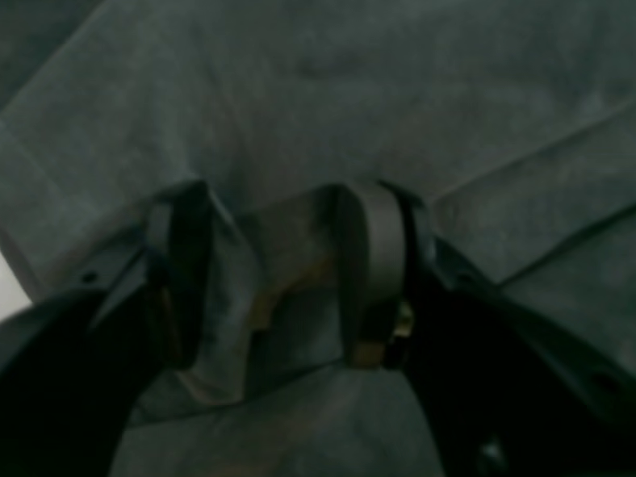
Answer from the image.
Checking the spot at (23, 456) against the spot at (434, 98), the farther from the camera turns out to be the spot at (434, 98).
The camera sees the spot at (437, 103) at a depth of 0.11 meters.
The spot at (458, 122) has a depth from the camera of 0.11 meters.
Going straight from the spot at (244, 248) to the spot at (434, 98) covers 0.06 meters.
The z-distance from the camera to the spot at (249, 86) is 0.10 meters.
